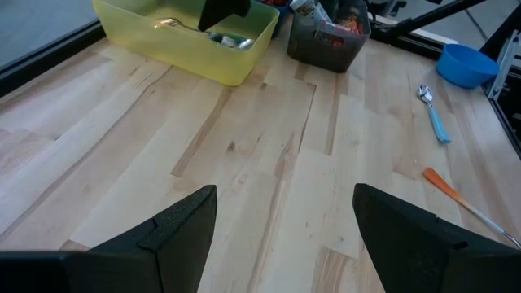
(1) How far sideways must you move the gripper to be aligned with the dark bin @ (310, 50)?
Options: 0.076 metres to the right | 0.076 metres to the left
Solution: 0.076 metres to the right
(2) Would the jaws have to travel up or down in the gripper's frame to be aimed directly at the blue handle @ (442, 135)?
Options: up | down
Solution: down
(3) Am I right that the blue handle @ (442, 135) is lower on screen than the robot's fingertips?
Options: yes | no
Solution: no
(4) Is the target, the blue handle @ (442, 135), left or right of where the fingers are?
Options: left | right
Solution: right
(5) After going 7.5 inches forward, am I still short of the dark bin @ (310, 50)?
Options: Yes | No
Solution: Yes
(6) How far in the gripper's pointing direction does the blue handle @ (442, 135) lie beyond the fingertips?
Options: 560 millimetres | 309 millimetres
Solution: 309 millimetres
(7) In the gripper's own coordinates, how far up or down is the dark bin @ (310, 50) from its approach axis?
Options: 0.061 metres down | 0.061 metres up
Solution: 0.061 metres up
